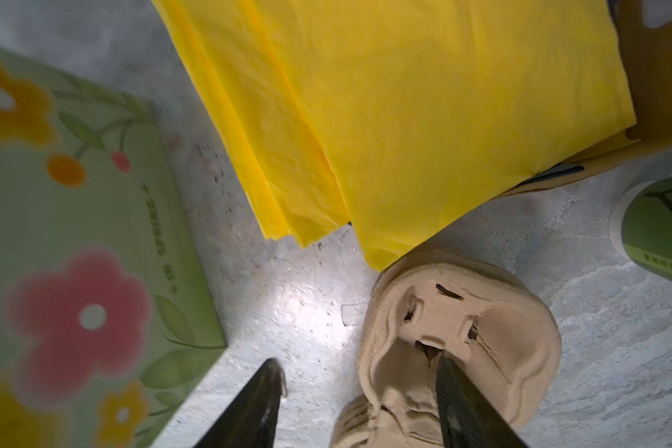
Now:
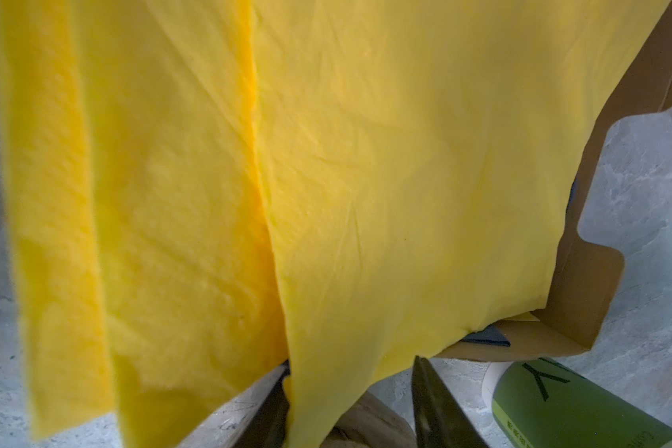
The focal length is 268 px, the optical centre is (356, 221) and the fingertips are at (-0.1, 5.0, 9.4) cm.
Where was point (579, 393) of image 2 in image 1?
out of view
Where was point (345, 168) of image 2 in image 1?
[347, 91]
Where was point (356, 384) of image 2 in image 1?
[420, 227]
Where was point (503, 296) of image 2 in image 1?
[561, 131]
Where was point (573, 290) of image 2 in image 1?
[663, 86]
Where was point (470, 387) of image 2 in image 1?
[596, 245]
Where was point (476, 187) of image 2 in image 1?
[468, 60]
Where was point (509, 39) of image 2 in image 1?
out of view
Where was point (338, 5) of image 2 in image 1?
[309, 8]
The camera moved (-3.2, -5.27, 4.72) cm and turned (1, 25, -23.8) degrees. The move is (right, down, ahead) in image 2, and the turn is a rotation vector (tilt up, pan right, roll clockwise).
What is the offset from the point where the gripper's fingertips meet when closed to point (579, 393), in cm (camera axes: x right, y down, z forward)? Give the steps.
In image 1: out of view, so can't triangulate
Depth ≈ 17.4 cm
Right of the camera ≈ 14.4 cm
Down from the camera ≈ 10.5 cm
Offset = (right, down, depth) - fingertips = (14.4, 10.5, 17.4) - (-0.1, 5.0, 9.4) = (14.5, 5.5, 8.0) cm
Between the fingers? no
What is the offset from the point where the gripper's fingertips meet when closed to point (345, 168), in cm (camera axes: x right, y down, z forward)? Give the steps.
In image 1: (347, 91)
Lens distortion: small, but non-square pixels can throw off triangulation
Depth ≈ 8.1 cm
Right of the camera = (x - centre x) · depth / focal length = (345 - 356) · 8.1 / 268 = -0.3 cm
Down from the camera = (y - centre y) · depth / focal length = (168 - 221) · 8.1 / 268 = -1.6 cm
Offset = (right, down, depth) - fingertips = (-0.3, -1.6, 8.1) - (-0.1, 5.0, 9.4) = (-0.2, -6.6, -1.3) cm
Between the fingers? no
